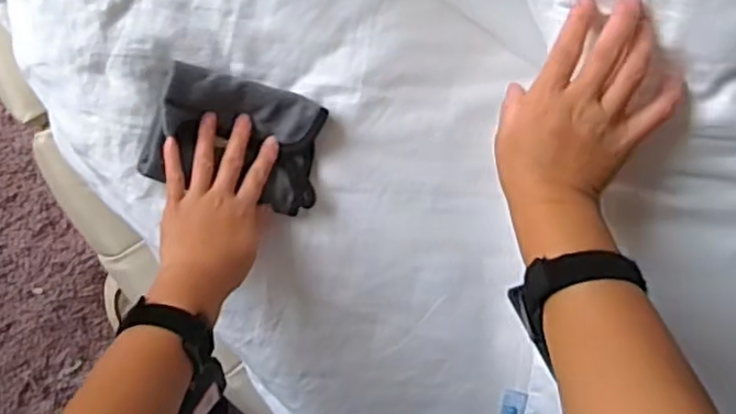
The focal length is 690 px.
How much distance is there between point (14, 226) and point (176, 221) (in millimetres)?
581

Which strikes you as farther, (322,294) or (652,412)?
(322,294)

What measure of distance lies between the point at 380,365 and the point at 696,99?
0.336 metres

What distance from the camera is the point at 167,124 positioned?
552 mm

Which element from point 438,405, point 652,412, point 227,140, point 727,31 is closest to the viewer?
point 652,412

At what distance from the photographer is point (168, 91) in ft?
1.781

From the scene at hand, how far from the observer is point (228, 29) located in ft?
1.868

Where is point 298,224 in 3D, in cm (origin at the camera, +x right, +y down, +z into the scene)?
(-6.6, 1.5, 62.1)

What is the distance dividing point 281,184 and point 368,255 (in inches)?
4.06

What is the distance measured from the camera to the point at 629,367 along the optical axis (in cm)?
41.4

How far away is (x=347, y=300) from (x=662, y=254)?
0.248m

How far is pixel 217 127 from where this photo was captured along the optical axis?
581 mm

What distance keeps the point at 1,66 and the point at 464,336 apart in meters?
0.547

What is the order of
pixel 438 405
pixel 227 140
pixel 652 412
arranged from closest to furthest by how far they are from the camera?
pixel 652 412, pixel 227 140, pixel 438 405

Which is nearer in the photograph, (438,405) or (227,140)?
(227,140)

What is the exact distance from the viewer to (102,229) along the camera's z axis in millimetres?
737

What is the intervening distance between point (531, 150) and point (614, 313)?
12.2 cm

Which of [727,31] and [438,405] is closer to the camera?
[727,31]

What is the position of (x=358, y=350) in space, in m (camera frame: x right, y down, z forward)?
(-0.015, 0.129, 0.648)

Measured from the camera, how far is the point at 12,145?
0.958 metres

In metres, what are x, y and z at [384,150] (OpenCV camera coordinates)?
(0.011, -0.052, 0.628)

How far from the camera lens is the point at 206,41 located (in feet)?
1.852

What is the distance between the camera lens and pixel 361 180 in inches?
24.66
